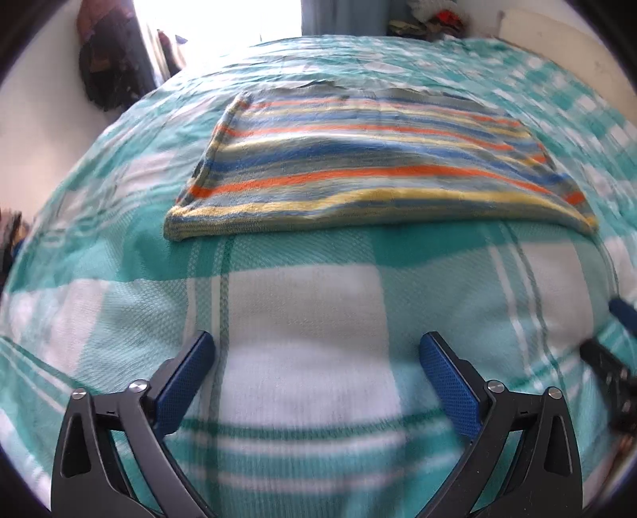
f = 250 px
point column 311, row 328 camera range (centimetres): 10
range to the striped knit garment near column 358, row 159 (centimetres): 17
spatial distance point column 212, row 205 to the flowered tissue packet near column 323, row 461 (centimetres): no flowered tissue packet visible
which nearer point column 459, row 363 vs point column 283, row 266: point column 459, row 363
